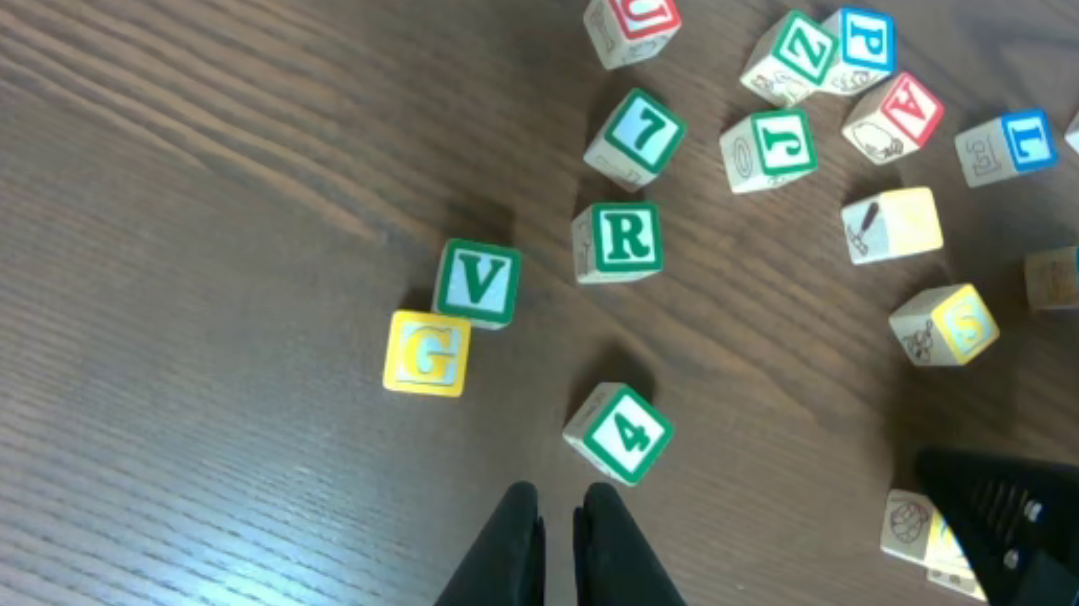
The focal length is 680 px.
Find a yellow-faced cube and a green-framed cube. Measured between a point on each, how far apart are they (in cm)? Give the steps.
Yellow-faced cube: at (431, 339), depth ≈ 26.1 cm
Green-framed cube: at (477, 266), depth ≈ 26.9 cm
Gap in the image plane ≈ 3.3 cm
Depth gap = 26.9 − 26.1 = 0.8 cm
Total distance = √(gap in the image plane² + depth gap²) = √(3.3² + 0.8²) = 3.4 cm
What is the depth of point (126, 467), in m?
0.26
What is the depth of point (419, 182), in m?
0.30
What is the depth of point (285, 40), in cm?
29.4
